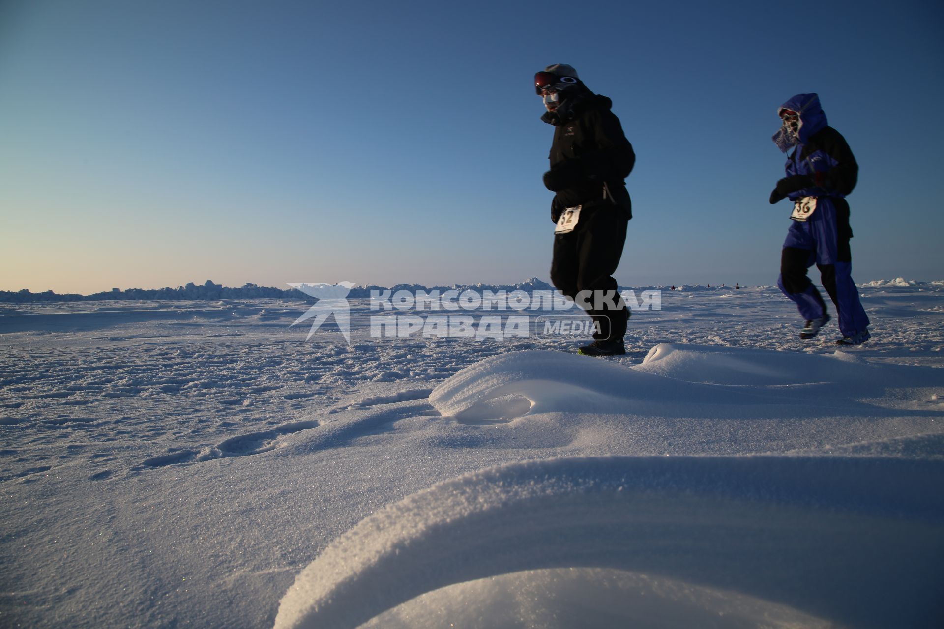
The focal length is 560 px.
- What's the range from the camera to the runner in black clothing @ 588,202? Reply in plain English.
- I'd estimate 3.4 m.
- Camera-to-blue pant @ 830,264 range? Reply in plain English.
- That's 3.7 m.
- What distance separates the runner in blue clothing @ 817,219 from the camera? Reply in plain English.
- Roughly 3.7 m from the viewpoint.
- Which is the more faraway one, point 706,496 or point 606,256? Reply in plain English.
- Point 606,256 sits farther back.
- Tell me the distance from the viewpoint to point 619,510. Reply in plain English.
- Around 1.1 m.
